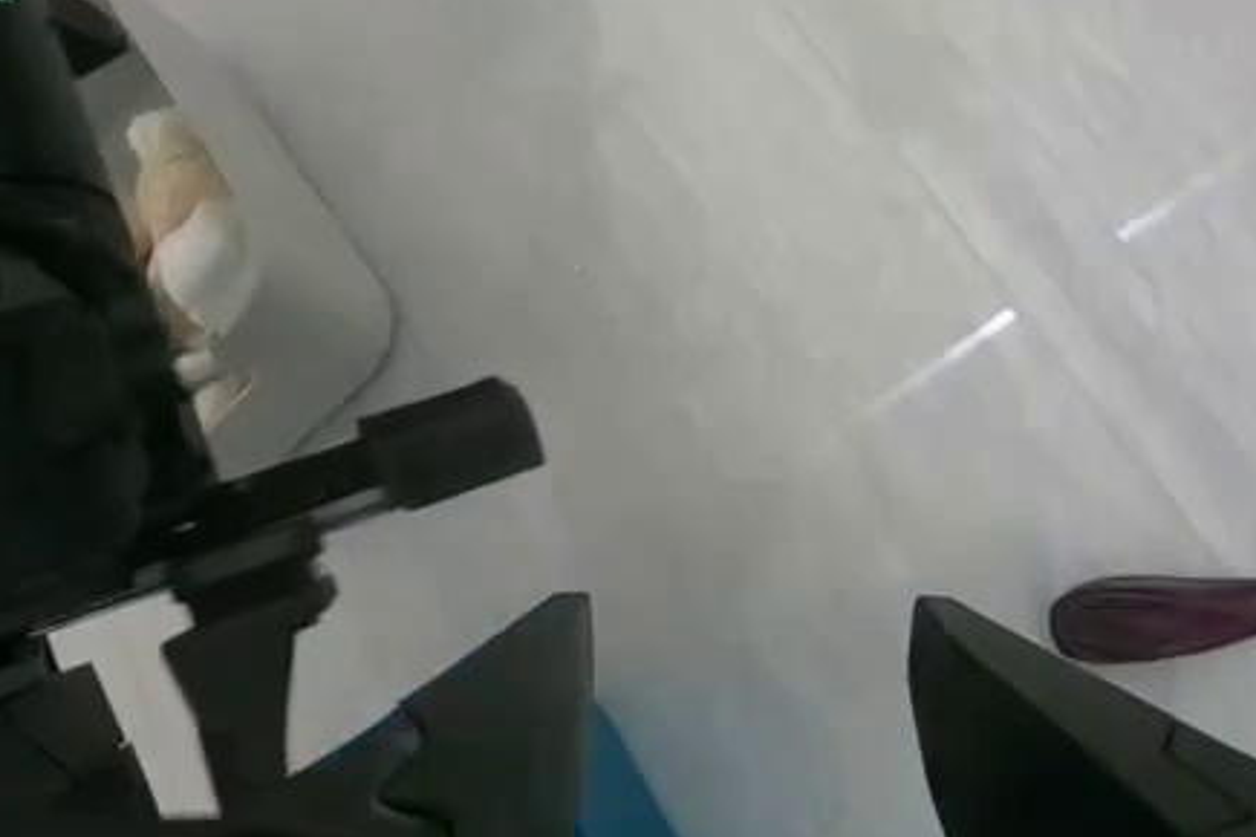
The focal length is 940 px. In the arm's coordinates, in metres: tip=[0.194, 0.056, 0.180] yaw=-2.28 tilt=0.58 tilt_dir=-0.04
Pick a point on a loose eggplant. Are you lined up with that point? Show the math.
Loose eggplant: at (1173, 619)
Spot straight below the gripper: (942, 582)
Error right in the image ~ 0.062 m
Error up in the image ~ -0.009 m
Image right, in the arm's axes = (cos(yaw), sin(yaw)) = (cos(-2.28), sin(-2.28)) = (-0.651, -0.759)
Image up, in the arm's axes = (-sin(yaw), cos(yaw)) = (0.759, -0.651)
Move = error right * image right + error up * image up = 0.062 * (-0.651, -0.759) + (-0.009) * (0.759, -0.651) = (-0.047, -0.041) m
New position = tip + move = (0.194, 0.056) + (-0.047, -0.041) = (0.147, 0.015) m
Length of the move = sqrt((-0.047)**2 + (-0.041)**2) = 0.062 m
Lined up (within 0.02 m)? 0.062 >= 0.02, so no
